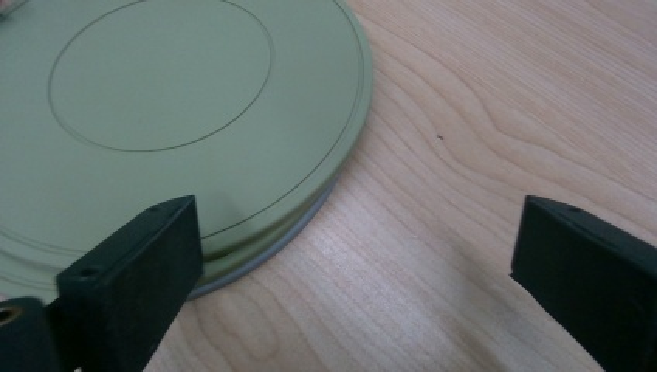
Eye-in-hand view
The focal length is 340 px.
### Measure the point at [47, 19] to the disc located at [163, 117], straight line.
(A) 77 mm (B) 147 mm (C) 281 mm
(A)

### the depth at the point at [360, 135]?
(A) 307 mm (B) 135 mm (C) 90 mm (D) 204 mm
(B)

### What's the distance from my viewpoint to the disc located at [163, 117]?
(A) 62 mm (B) 35 mm (C) 108 mm
(C)

### please estimate depth for the point at [160, 179]
(A) 355 mm (B) 188 mm (C) 99 mm (D) 672 mm
(C)

